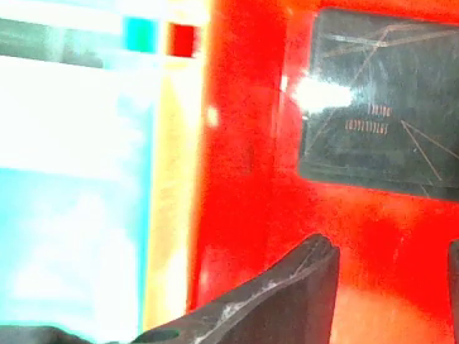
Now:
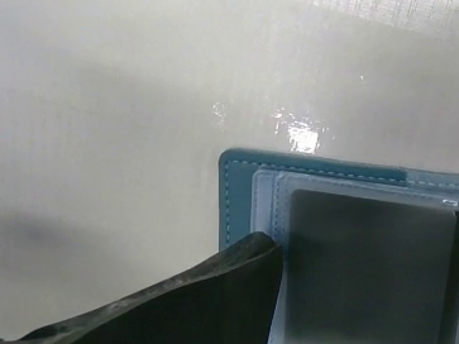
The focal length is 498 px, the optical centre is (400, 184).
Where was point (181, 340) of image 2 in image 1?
on the gripper
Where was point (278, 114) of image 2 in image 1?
out of view
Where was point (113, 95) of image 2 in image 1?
out of view
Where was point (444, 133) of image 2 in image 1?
out of view
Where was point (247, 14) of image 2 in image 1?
out of view
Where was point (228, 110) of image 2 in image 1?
out of view
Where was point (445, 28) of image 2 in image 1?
out of view
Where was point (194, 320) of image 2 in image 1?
on the gripper
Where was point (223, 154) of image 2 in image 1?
out of view
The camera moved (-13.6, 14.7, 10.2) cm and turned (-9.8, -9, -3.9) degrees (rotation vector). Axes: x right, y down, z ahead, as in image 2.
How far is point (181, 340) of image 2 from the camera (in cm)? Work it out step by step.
In image 1: it moves with the camera, so can't triangulate
Depth by eye ≈ 8.3 cm
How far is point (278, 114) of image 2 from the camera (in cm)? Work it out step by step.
In image 1: out of view, so can't triangulate
Depth by eye ≈ 14.9 cm
